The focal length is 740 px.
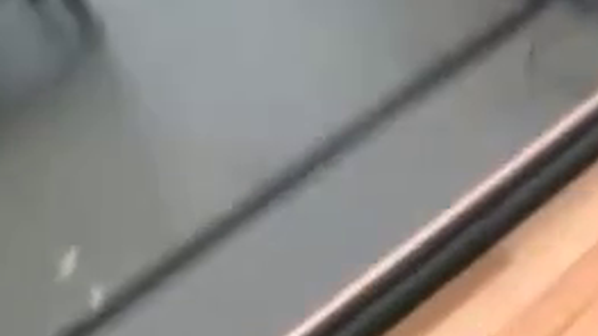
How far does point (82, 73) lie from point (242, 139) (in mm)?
796

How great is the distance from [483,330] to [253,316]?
47.82 inches

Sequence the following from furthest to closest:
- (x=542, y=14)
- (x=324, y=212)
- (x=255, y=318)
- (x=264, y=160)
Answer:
(x=542, y=14)
(x=264, y=160)
(x=324, y=212)
(x=255, y=318)

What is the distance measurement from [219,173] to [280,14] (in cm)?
76.7

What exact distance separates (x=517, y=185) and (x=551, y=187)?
0.070 feet

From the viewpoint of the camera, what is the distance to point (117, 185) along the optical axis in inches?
79.35

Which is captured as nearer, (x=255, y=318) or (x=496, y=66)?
(x=255, y=318)

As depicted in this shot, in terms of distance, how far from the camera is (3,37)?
113.96 inches

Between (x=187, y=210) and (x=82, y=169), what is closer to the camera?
(x=187, y=210)

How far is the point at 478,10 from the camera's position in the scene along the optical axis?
2235 millimetres

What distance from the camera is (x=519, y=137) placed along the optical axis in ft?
5.86

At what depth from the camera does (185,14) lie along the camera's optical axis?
8.740 feet

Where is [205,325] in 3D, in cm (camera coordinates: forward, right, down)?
(157.0, -20.4, 34.4)

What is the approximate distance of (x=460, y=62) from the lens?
6.768ft

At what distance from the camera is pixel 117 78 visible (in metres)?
2.45

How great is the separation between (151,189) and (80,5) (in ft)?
3.47

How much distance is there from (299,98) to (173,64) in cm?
52.7

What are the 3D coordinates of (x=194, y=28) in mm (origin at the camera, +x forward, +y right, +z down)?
(2579, -361, -469)

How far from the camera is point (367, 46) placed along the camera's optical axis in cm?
224.0

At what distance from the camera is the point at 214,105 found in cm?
219.2

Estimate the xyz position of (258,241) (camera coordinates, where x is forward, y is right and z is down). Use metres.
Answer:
(1.729, -0.098, 0.176)

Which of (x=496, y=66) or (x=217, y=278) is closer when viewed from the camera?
(x=217, y=278)

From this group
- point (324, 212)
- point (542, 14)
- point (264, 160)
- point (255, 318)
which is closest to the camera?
point (255, 318)
